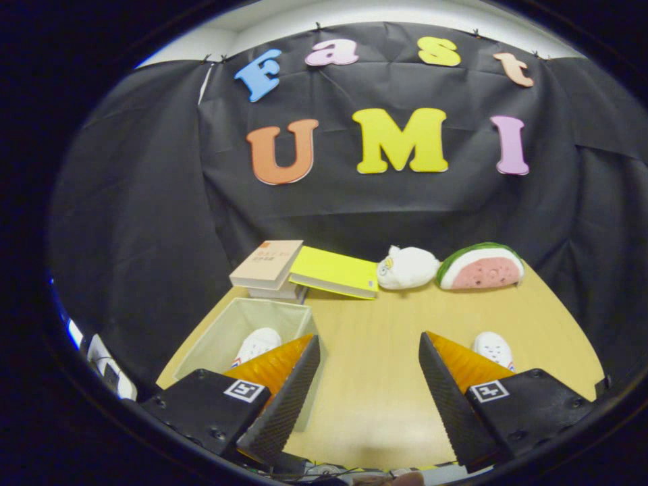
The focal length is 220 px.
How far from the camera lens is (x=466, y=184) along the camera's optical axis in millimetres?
690

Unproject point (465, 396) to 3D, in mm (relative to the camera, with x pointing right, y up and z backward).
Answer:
(54, -77, -54)

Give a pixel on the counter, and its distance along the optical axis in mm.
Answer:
(380,378), 352 mm

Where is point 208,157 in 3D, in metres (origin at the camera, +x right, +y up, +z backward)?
(-0.653, 0.511, -0.957)

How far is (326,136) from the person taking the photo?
0.786 m

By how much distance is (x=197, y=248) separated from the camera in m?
0.967

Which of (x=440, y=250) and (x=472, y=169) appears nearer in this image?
(x=472, y=169)

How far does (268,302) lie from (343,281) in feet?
0.845

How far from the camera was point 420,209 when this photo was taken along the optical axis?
0.781m

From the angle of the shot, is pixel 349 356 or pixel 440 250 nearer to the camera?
pixel 349 356

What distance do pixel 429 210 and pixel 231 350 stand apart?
0.844m

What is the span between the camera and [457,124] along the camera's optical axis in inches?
24.04

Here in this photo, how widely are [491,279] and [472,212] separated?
1.188 feet

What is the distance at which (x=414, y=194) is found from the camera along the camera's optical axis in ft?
2.525

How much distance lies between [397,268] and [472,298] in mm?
254

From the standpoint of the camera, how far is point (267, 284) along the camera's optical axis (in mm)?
595

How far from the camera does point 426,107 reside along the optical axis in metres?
0.622
